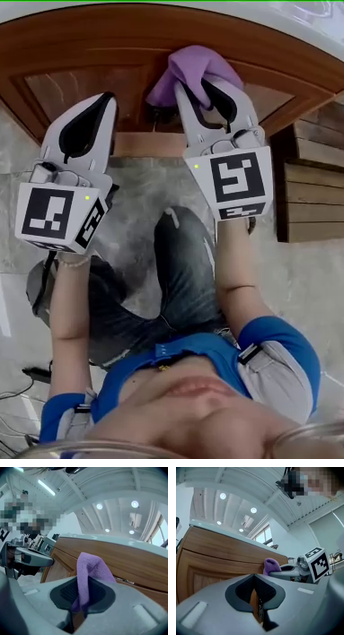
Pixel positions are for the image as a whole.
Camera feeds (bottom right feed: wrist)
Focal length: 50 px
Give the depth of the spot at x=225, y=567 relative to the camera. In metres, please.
The depth is 0.110 metres.
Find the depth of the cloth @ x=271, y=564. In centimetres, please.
The camera is 17.4 centimetres from the cloth @ x=271, y=564.
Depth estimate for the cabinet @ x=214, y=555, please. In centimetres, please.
I'd estimate 9.7 centimetres.
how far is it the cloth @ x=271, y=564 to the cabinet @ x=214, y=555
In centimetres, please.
17.8 centimetres
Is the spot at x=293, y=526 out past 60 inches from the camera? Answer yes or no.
Yes
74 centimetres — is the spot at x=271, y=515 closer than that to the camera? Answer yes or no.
No
